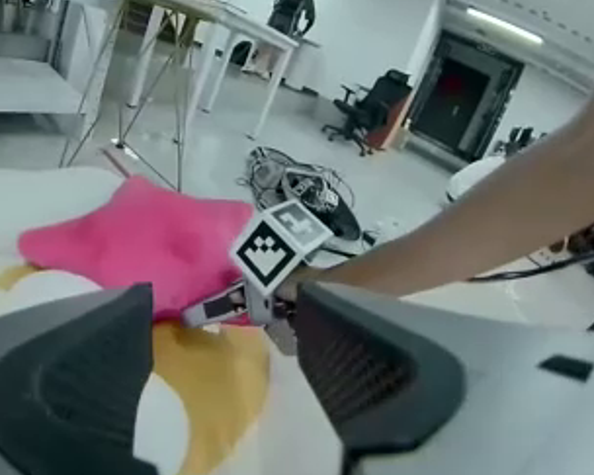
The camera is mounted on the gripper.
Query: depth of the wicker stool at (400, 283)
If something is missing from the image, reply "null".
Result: null
Query: How far from the camera would you say the spot at pixel (340, 167) is?
Result: 2.55 metres or so.
Query: Estimate the distance from the camera to the star at (139, 237). If something is missing from the image, reply "null".
Result: It's roughly 0.35 metres from the lens.
